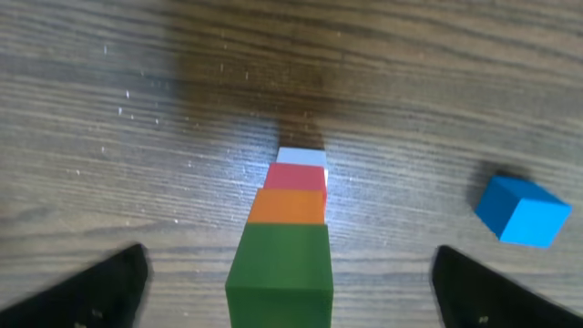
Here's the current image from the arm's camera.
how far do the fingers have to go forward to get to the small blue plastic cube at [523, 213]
4.8 cm

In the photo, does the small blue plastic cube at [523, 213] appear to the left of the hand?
no

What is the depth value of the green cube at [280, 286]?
7.4 cm

